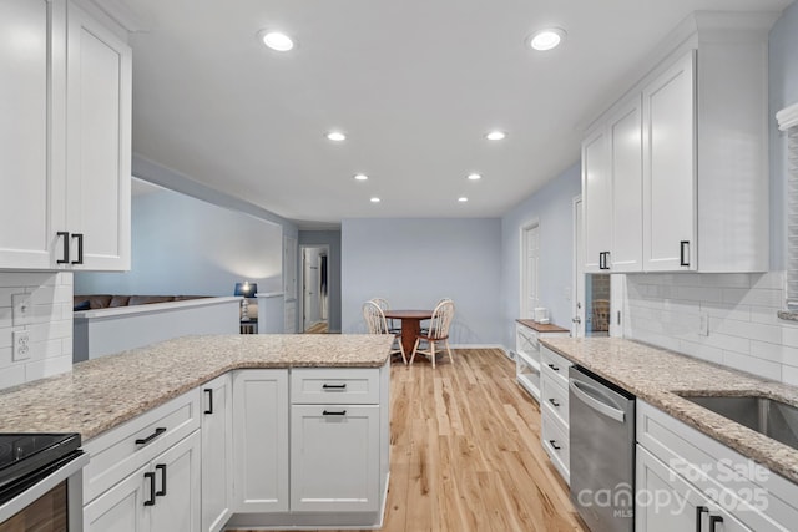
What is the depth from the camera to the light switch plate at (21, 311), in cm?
159.4
